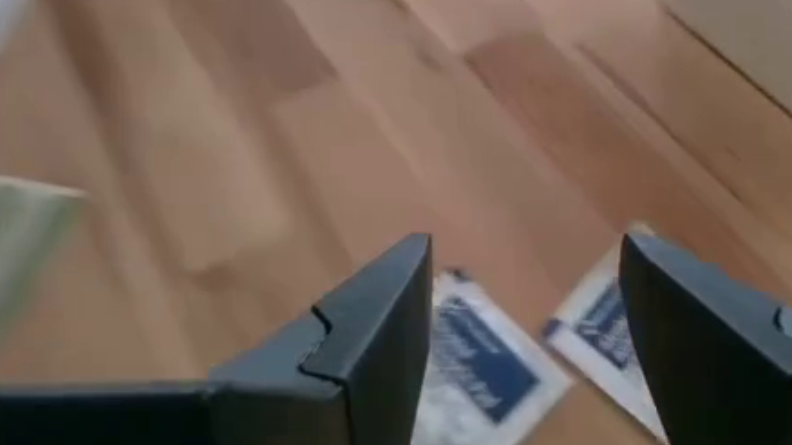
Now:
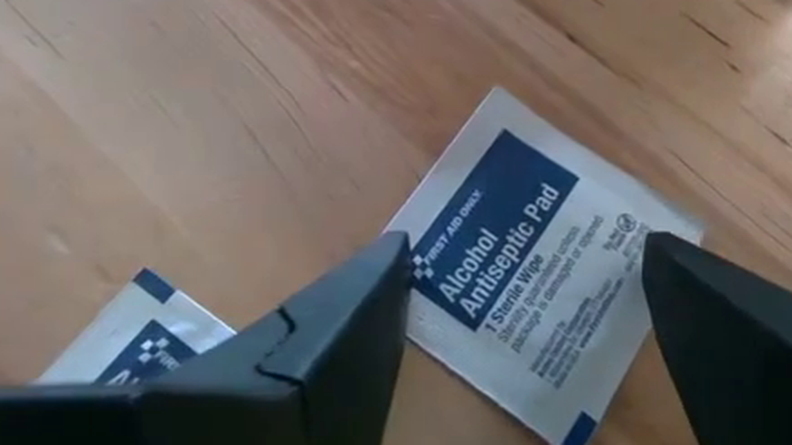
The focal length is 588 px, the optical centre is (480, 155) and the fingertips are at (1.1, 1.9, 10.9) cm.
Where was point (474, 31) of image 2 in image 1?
[656, 165]
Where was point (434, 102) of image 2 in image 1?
[626, 205]
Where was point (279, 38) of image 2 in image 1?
[538, 152]
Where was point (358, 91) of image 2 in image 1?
[581, 189]
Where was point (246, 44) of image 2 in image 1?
[518, 151]
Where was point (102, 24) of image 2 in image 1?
[436, 125]
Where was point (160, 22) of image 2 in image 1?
[468, 130]
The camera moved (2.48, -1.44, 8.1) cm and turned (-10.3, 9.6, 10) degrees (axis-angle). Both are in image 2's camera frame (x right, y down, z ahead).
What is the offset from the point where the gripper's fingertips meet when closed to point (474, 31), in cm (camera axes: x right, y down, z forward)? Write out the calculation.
In image 1: (656, 165)
Lens distortion: small
With the camera's turn undone = (656, 165) rotated by (10.3, -9.6, -10) degrees = (545, 38)
Parallax in x = 545 − 474 = 71 px
Pixels from centre = 545 − 480 = 65 px
Depth = (focal length × move right − pixels from centre × move ahead) ÷ parallax = (588 × 2.48 − 65 × 8.1) ÷ 71 = (1458.24 − 526.5) ÷ 71 = 931.74 ÷ 71 = 13.1 cm
Right of the camera = (x − centre x) × depth ÷ focal length = (474 − 480) × 13.1 ÷ 588 = -0.1 cm
Down from the camera = (y − centre y) × depth ÷ focal length = (31 − 155) × 13.1 ÷ 588 = -2.8 cm
From the fingertips = (right, down, depth) − fingertips = (-0.1, -2.8, 13.1) − (1.1, 1.9, 10.9) = (-1.2, -4.7, 2.2) cm
Would the fingertips close on that exact spot? no
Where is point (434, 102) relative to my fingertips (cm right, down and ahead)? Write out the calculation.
In image 1: (626, 205)
Lens distortion: small
With the camera's turn undone = (626, 205) rotated by (10.3, -9.6, -10) degrees = (522, 82)
Parallax in x = 522 − 434 = 88 px
Pixels from centre = 522 − 480 = 42 px
Depth = (focal length × move right − pixels from centre × move ahead) ÷ parallax = (588 × 2.48 − 42 × 8.1) ÷ 88 = (1458.24 − 340.2) ÷ 88 = 1118.04 ÷ 88 = 12.7 cm
Right of the camera = (x − centre x) × depth ÷ focal length = (434 − 480) × 12.7 ÷ 588 = -1.0 cm
Down from the camera = (y − centre y) × depth ÷ focal length = (102 − 155) × 12.7 ÷ 588 = -1.1 cm
From the fingertips = (right, down, depth) − fingertips = (-1.0, -1.1, 12.7) − (1.1, 1.9, 10.9) = (-2.1, -3.0, 1.8) cm
Would the fingertips close on that exact spot? no
